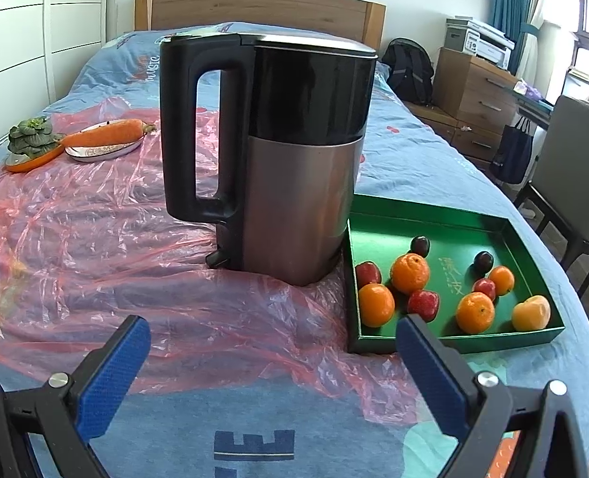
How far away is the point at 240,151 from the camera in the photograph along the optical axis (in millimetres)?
221

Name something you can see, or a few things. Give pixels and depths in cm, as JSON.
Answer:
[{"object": "green tray", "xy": [463, 226], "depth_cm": 41.0}, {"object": "electric kettle", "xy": [281, 149], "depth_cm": 21.3}]

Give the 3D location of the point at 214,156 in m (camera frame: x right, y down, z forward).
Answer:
(-0.133, -0.138, 0.465)

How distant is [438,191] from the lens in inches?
19.40

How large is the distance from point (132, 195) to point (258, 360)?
0.296m

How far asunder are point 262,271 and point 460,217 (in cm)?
31.5

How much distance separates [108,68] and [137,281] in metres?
1.232

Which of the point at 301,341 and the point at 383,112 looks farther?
the point at 383,112

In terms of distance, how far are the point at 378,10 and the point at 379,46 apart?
0.800 feet

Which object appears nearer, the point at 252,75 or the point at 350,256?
the point at 252,75

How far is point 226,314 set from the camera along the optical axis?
0.253m

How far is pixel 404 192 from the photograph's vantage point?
1.537 ft

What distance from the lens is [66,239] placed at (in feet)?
0.960

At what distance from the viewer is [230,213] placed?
25.3cm

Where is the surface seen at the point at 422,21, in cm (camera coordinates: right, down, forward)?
(86.6, -139.1, 137.9)

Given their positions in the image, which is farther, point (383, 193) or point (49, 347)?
point (383, 193)

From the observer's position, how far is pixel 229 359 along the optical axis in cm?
22.1

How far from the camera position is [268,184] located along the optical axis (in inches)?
9.26
